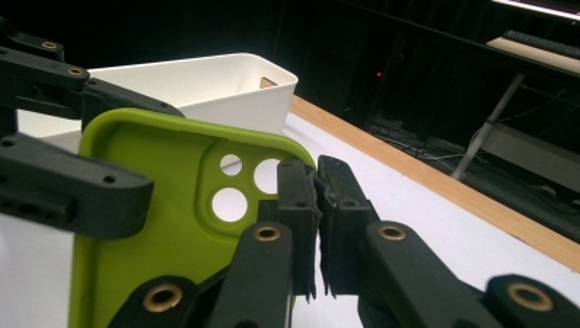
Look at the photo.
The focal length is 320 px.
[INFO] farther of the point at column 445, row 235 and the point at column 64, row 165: the point at column 445, row 235
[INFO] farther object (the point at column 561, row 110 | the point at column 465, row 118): the point at column 465, row 118
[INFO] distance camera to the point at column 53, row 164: 8.3 cm
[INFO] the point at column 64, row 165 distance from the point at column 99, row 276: 3.9 cm
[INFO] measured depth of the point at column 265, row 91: 33.3 cm
